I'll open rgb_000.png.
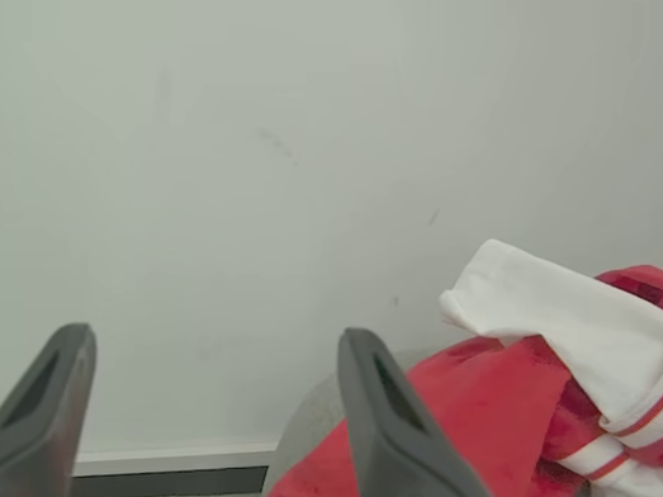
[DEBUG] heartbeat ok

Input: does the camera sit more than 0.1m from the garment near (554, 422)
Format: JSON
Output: {"estimate": true}
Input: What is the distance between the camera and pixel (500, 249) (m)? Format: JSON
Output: {"estimate_m": 0.343}
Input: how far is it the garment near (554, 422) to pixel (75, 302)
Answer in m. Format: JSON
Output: {"estimate_m": 0.490}
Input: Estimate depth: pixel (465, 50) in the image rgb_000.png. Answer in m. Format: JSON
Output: {"estimate_m": 0.598}
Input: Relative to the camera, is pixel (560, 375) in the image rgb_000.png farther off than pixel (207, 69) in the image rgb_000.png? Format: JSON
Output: {"estimate": false}
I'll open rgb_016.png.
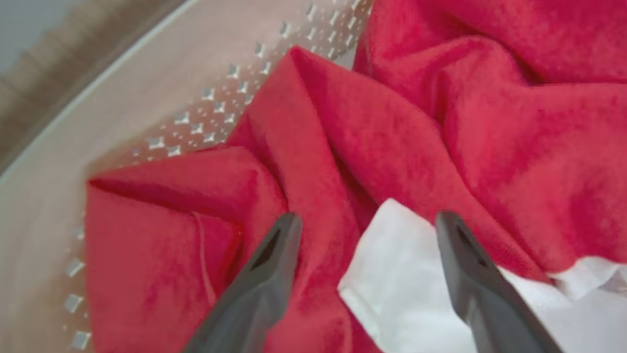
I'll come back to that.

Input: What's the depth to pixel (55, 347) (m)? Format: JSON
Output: {"estimate_m": 0.115}
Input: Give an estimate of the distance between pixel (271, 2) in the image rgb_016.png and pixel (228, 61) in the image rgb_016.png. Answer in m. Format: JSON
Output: {"estimate_m": 0.024}
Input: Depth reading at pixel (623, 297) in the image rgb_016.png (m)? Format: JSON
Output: {"estimate_m": 0.096}
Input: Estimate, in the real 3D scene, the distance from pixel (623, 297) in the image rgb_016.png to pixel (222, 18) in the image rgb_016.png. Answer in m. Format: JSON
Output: {"estimate_m": 0.160}
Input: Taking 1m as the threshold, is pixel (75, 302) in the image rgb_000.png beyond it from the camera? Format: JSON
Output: {"estimate": false}
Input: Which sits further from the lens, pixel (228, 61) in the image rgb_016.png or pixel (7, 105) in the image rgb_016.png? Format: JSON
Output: {"estimate": "pixel (228, 61) in the image rgb_016.png"}
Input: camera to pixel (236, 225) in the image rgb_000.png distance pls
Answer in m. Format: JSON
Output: {"estimate_m": 0.614}
